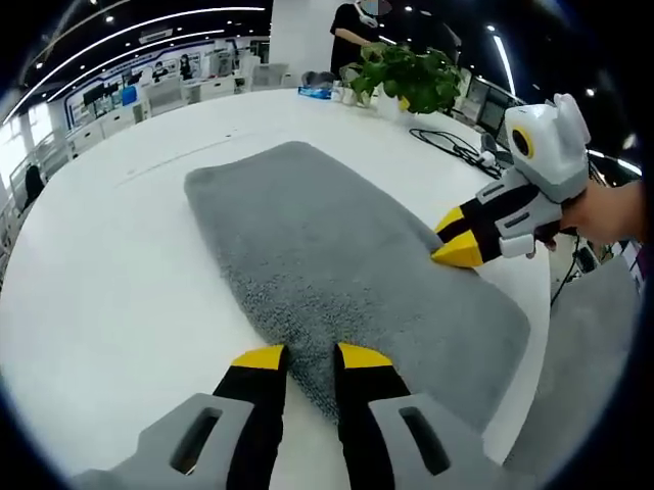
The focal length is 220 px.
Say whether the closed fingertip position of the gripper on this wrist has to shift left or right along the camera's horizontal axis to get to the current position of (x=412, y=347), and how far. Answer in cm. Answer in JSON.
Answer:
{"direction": "right", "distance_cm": 6.1}

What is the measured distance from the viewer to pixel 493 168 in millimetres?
448

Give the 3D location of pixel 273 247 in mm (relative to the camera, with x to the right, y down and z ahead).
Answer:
(-38, -2, 164)

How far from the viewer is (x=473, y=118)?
403.8 centimetres

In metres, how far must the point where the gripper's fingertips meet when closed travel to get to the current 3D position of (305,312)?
0.016

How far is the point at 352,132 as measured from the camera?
42.7 centimetres

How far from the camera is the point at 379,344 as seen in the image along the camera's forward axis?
0.406 feet

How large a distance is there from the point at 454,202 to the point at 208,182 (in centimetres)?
33.9

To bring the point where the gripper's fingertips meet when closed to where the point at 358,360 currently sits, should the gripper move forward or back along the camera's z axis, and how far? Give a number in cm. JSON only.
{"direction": "back", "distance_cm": 3.3}

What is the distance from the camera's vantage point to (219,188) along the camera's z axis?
0.211 m

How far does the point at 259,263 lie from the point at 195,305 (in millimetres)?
59

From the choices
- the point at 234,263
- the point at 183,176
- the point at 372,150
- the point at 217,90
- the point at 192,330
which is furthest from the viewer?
the point at 217,90

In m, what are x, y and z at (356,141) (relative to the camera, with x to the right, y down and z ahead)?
(0.066, -0.214, 0.387)

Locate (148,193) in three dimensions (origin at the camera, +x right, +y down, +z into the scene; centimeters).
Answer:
(-23.8, -7.7, 21.9)

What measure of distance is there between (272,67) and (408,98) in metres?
2.264

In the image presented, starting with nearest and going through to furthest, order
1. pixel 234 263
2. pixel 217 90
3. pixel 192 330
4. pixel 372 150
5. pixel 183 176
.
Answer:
1. pixel 192 330
2. pixel 234 263
3. pixel 183 176
4. pixel 372 150
5. pixel 217 90

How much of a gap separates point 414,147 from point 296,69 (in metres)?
2.459

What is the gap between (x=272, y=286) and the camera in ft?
0.472

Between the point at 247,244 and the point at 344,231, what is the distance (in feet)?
0.266

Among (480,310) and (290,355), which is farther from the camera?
(480,310)

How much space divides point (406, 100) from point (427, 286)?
1.915 ft

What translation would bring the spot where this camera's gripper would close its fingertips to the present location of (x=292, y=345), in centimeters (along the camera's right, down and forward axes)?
(-1.5, 0.7, -0.4)

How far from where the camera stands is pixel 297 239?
172 mm

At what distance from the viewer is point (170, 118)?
49.9 cm

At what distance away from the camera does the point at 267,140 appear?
1.140 ft

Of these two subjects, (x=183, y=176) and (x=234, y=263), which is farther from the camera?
(x=183, y=176)

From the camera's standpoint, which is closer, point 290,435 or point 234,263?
point 290,435
